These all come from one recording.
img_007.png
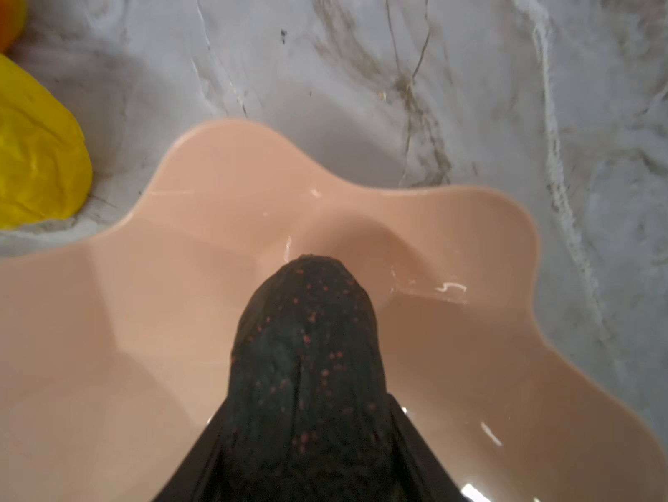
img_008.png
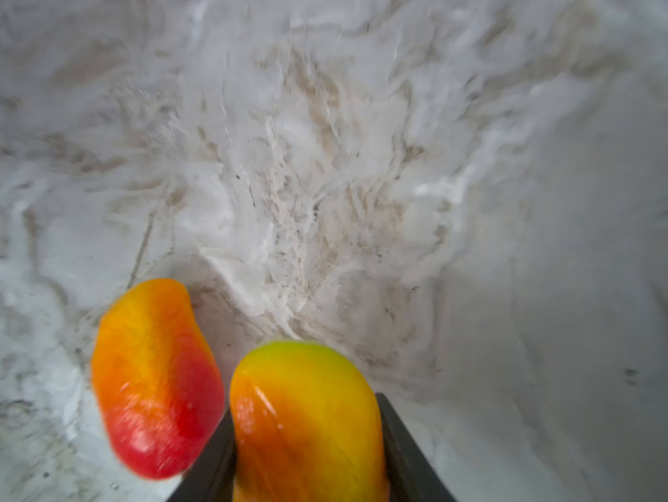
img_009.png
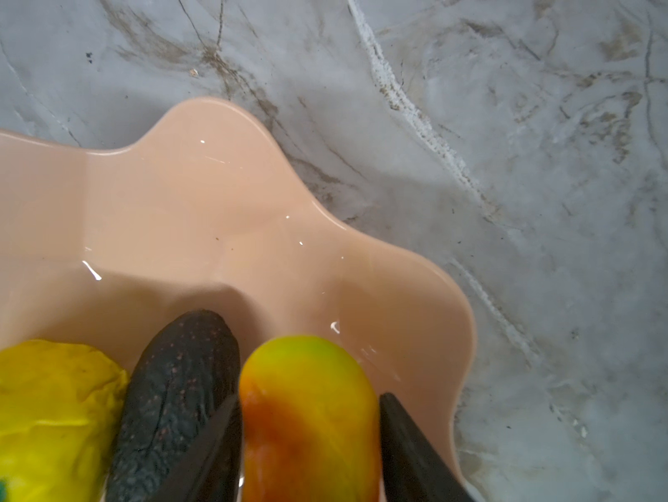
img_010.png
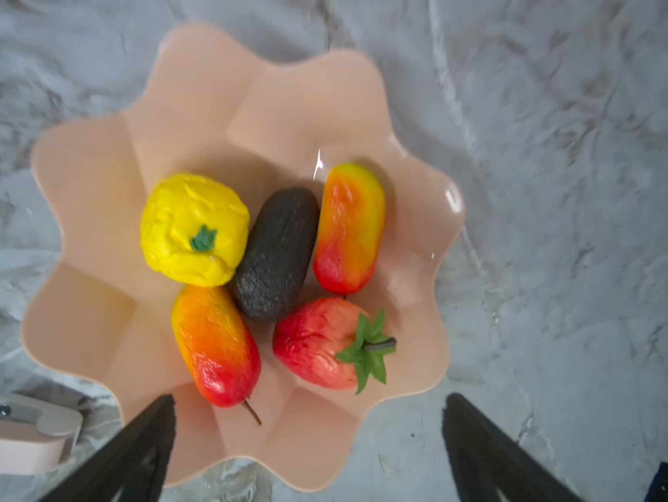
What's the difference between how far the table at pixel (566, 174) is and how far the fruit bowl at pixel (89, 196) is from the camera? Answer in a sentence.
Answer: That's about 4.4 in.
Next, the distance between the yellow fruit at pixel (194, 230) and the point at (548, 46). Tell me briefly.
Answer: Approximately 12.7 in.
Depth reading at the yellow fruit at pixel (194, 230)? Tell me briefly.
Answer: Close to 5.6 in.
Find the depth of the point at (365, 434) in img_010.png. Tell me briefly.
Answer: 9.7 in or so.
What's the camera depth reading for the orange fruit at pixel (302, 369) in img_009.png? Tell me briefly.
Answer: Estimated at 3.3 in.
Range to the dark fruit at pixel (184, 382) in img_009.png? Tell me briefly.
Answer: 4.0 in.
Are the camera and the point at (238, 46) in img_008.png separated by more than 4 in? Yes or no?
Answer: yes
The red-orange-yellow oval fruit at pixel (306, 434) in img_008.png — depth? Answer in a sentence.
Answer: It's roughly 2.7 in from the lens.
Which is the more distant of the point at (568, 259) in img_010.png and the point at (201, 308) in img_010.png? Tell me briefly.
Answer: Farther: the point at (568, 259) in img_010.png
